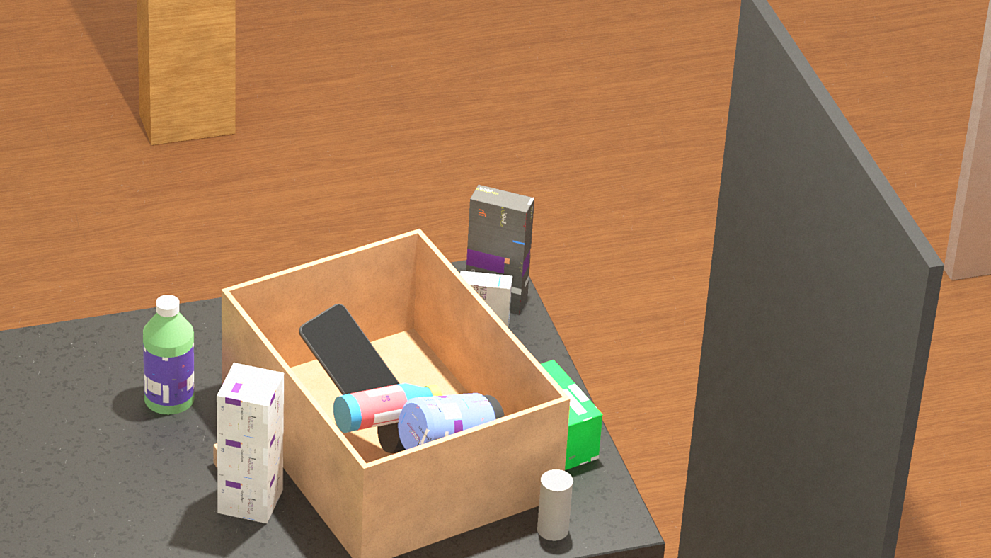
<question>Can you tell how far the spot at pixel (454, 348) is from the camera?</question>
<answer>4.39 meters</answer>
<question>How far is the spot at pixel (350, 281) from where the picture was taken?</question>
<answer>4.37 meters</answer>
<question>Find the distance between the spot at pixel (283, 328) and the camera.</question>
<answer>4.36 meters</answer>
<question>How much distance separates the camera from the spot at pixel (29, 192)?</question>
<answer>6.01 meters</answer>
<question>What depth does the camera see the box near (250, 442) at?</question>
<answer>4.08 meters</answer>
